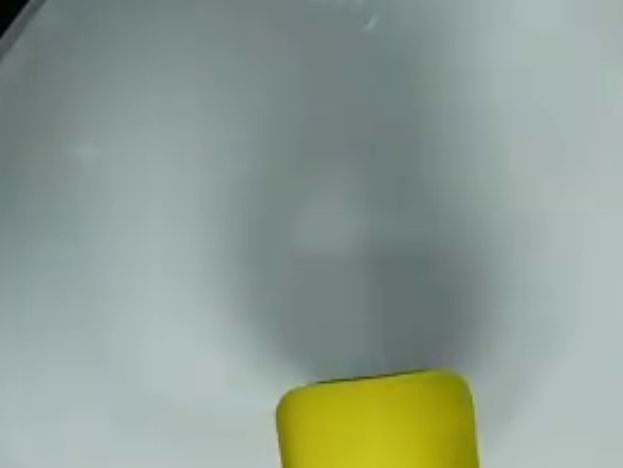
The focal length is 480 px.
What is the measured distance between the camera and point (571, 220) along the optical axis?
178mm

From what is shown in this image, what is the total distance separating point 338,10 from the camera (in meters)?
0.204

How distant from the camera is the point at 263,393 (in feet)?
0.586

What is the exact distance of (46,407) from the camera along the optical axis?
0.187 meters

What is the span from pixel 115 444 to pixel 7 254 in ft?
0.340

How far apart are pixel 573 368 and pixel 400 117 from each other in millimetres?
125

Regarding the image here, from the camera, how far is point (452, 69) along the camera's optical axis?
0.194 m

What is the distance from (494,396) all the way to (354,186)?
99 millimetres

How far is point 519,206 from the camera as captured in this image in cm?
18.1

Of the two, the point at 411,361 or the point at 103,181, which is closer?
the point at 411,361

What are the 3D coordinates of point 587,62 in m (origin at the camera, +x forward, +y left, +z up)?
(0.190, -0.125, 0.085)

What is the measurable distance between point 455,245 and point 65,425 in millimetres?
186

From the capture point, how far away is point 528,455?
0.536ft

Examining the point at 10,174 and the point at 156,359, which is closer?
the point at 156,359

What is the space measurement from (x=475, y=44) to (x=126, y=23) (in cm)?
16.8

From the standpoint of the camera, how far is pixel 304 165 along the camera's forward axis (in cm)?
19.2

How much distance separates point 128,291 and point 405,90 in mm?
141

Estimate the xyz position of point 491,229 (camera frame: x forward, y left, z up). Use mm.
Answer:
(181, -71, 3)

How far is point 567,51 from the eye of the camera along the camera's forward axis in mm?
192

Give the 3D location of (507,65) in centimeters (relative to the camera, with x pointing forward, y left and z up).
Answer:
(19.3, -8.4, 7.8)
